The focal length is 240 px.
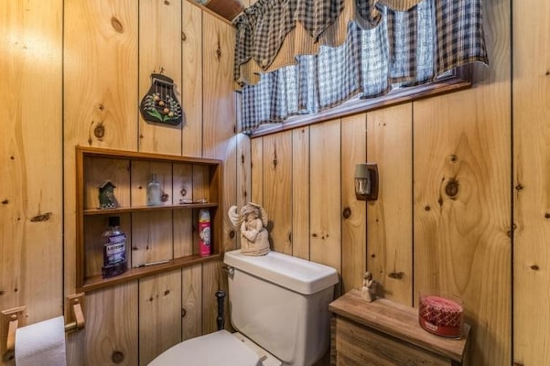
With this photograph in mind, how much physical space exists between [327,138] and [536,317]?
0.83 m

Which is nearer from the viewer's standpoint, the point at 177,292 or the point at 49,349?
the point at 49,349

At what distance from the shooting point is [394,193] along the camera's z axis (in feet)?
2.91

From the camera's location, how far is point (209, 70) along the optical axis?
49.4 inches

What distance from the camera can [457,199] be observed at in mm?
768

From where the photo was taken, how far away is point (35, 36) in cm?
80

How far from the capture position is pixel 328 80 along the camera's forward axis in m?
1.03

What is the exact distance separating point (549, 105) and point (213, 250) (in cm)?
132

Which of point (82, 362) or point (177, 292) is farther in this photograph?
point (177, 292)

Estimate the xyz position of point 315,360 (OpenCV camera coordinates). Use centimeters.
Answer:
(15, 68, 93)

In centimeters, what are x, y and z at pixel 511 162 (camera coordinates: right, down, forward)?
(65, -6, 69)

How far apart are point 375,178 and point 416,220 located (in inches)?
7.8

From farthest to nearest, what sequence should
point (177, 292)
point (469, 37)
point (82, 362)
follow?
point (177, 292)
point (82, 362)
point (469, 37)

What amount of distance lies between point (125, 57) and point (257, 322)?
126cm

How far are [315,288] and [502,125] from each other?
767mm

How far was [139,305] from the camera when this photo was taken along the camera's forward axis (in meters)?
1.01

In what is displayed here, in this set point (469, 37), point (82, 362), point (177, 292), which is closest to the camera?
point (469, 37)

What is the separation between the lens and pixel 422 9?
2.54ft

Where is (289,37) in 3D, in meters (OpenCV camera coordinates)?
(0.06, -0.62, 1.04)

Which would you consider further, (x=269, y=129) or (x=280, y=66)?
(x=269, y=129)

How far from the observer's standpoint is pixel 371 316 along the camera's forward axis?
30.5 inches

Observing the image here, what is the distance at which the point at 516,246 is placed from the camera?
0.68 m

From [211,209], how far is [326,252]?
620 mm
